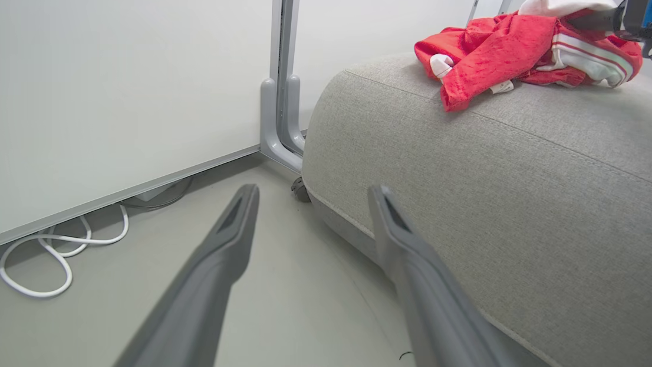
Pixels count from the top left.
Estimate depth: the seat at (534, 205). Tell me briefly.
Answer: Somewhere near 10.8 in.
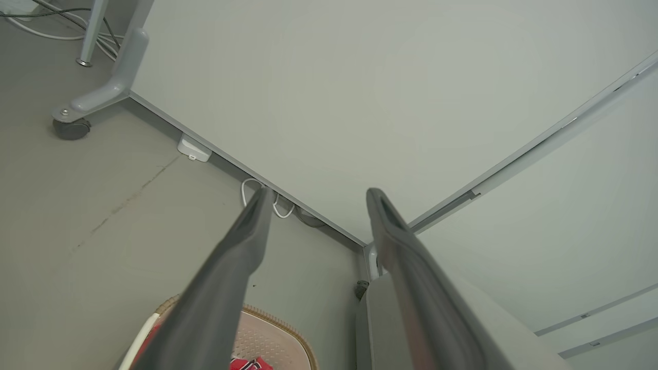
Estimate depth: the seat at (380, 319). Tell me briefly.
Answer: Somewhere near 24.4 in.
